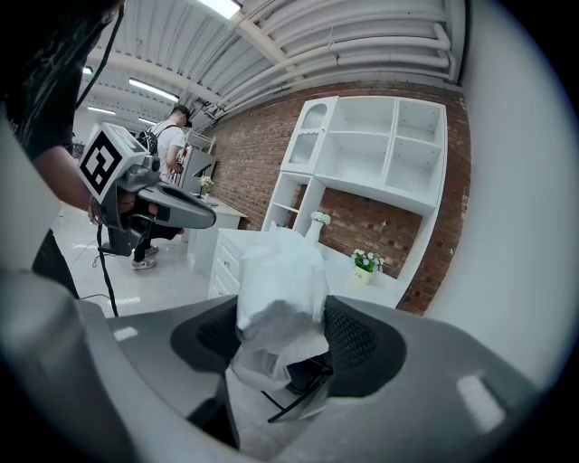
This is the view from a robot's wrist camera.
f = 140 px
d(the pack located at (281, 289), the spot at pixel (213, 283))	96 cm.
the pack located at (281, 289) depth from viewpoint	7 cm.
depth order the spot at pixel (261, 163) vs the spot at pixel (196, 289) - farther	The spot at pixel (261, 163).
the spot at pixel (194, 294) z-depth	104 cm.
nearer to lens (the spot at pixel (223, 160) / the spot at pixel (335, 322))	The spot at pixel (335, 322).
